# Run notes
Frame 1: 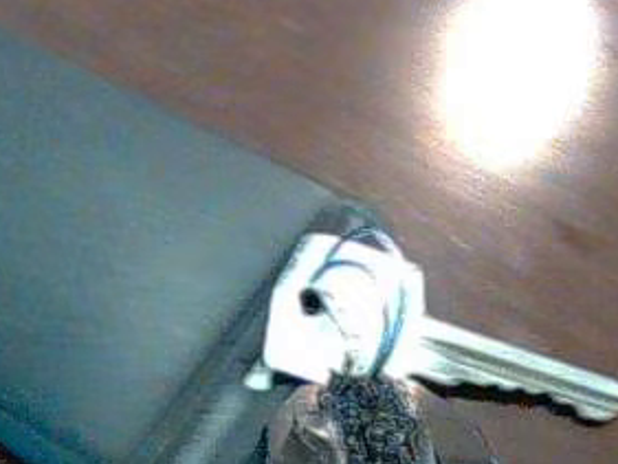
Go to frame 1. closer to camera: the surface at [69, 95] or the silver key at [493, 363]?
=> silver key at [493, 363]
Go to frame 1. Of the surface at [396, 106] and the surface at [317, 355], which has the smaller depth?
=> surface at [317, 355]
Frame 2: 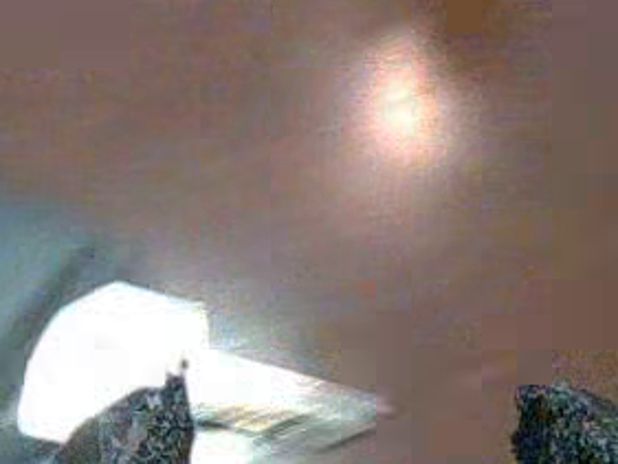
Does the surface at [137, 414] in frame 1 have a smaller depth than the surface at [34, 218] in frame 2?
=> yes
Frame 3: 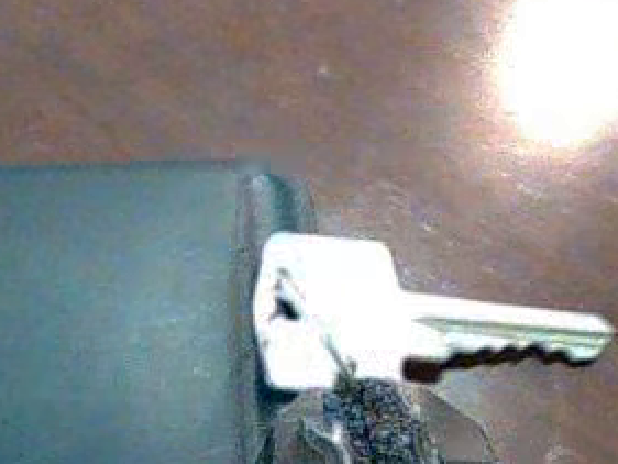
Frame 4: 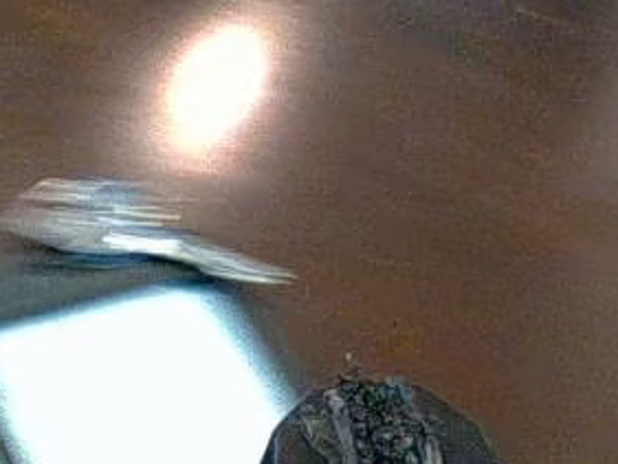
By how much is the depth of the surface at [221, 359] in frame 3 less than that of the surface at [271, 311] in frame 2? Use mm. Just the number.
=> 38
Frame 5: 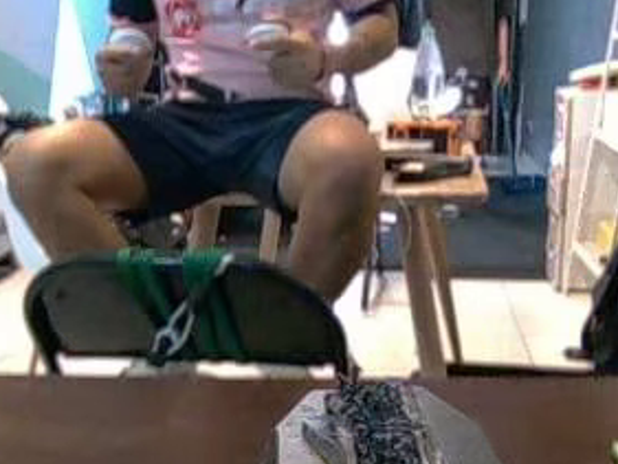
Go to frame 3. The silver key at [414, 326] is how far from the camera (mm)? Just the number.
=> 118
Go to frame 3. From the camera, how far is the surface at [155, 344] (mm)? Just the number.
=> 119
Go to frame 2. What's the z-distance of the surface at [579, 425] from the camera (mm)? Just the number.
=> 94
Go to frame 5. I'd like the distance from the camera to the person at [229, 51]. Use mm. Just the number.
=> 1453
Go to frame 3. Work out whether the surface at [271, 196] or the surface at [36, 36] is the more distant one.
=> surface at [36, 36]
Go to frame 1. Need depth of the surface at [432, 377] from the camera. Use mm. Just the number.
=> 125
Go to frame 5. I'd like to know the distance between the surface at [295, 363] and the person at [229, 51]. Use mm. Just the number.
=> 599
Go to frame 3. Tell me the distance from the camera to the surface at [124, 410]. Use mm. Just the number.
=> 112
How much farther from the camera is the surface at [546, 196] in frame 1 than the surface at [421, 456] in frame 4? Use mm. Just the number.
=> 68
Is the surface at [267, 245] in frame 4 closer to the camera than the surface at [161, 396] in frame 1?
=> no
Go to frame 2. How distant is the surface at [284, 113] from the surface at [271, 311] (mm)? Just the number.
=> 54
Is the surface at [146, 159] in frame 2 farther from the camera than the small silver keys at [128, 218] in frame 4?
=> no
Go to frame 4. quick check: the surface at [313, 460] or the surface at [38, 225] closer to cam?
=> surface at [313, 460]
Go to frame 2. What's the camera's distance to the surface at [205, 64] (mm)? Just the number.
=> 199
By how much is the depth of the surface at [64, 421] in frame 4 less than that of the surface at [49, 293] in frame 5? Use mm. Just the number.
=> 937
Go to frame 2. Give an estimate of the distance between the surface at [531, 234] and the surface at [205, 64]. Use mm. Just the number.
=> 79
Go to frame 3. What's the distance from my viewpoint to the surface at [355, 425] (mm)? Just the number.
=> 87
